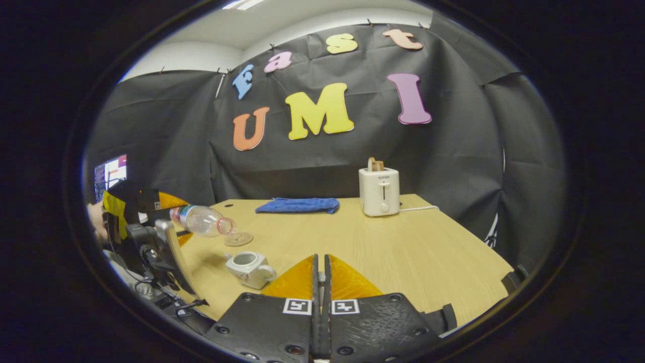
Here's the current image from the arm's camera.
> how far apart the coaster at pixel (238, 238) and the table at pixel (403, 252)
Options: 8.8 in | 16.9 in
16.9 in
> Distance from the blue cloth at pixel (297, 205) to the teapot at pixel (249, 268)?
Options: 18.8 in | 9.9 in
18.8 in
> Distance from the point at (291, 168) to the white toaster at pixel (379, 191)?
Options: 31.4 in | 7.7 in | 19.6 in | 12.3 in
19.6 in
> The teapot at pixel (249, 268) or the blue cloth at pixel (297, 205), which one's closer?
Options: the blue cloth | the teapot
the teapot
